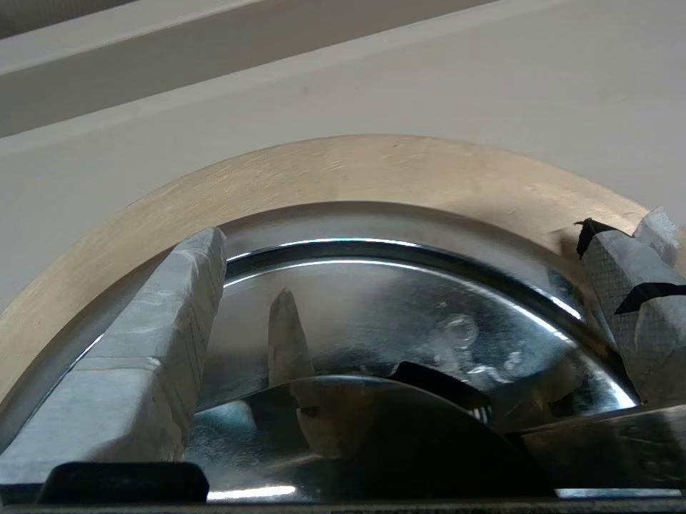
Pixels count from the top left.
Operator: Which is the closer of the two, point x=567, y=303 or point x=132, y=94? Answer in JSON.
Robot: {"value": "point x=567, y=303"}
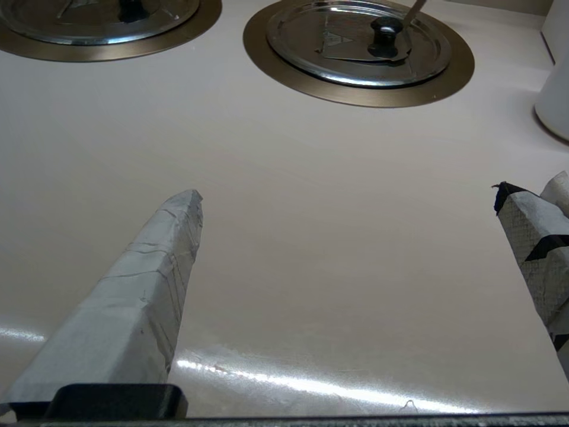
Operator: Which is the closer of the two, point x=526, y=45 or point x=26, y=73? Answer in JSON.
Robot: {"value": "point x=26, y=73"}
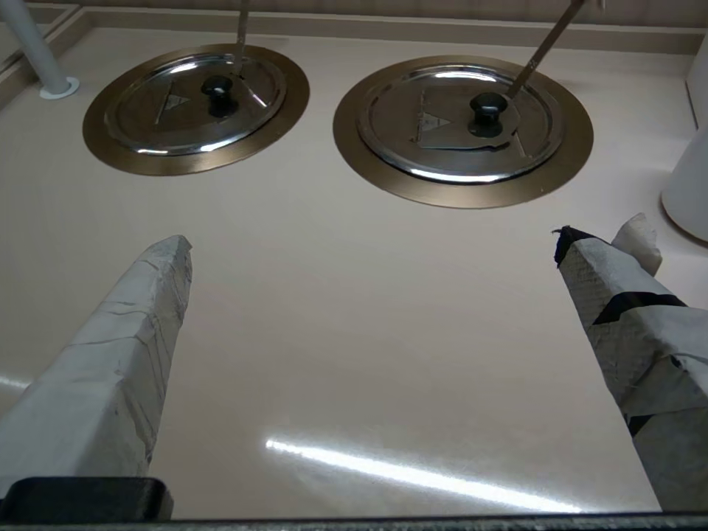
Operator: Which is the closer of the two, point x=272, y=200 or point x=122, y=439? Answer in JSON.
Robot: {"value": "point x=122, y=439"}
